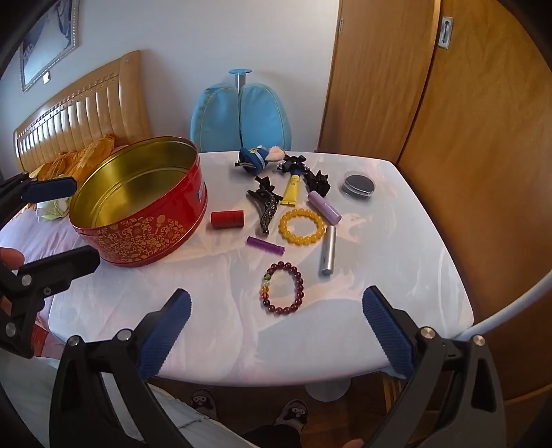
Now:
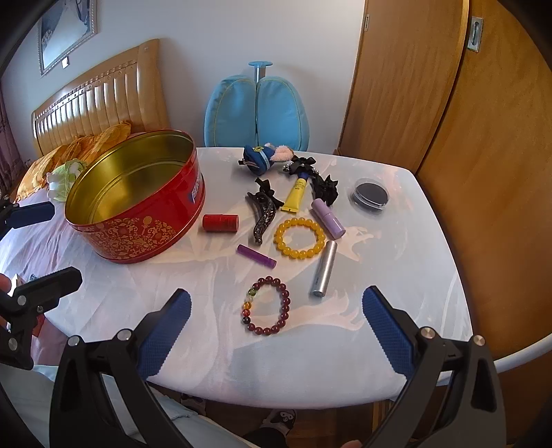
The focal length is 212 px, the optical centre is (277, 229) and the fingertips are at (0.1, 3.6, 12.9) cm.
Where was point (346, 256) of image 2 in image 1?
[345, 238]
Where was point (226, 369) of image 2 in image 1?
[255, 351]
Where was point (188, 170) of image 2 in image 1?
[194, 172]
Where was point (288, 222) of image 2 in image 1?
[290, 213]
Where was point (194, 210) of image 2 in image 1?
[200, 210]
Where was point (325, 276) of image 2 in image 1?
[331, 257]
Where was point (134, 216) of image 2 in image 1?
[148, 215]
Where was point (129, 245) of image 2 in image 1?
[142, 245]
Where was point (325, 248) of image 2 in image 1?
[325, 233]
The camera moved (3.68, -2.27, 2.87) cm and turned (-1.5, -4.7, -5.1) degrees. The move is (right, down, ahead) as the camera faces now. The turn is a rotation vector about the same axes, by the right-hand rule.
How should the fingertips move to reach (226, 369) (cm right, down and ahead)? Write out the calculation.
Match in image 1: (255, 351)
Lens distortion: too large to triangulate
Estimated depth ≈ 20.3 cm
Right of the camera ≈ -6.0 cm
Down from the camera ≈ 16.3 cm
Offset = (right, down, depth) - fingertips = (-6.0, 16.3, 20.3) - (0.1, 3.6, 12.9) = (-6.1, 12.7, 7.4) cm
Would the fingertips close on that exact spot? no
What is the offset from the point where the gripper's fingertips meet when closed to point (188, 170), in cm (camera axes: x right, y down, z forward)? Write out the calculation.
Match in image 1: (194, 172)
Lens distortion: too large to triangulate
Estimated depth ≈ 27.9 cm
Right of the camera ≈ -13.0 cm
Down from the camera ≈ -8.6 cm
Offset = (right, down, depth) - fingertips = (-13.0, -8.6, 27.9) - (0.1, 3.6, 12.9) = (-13.1, -12.2, 15.0) cm
Would the fingertips close on that exact spot? no
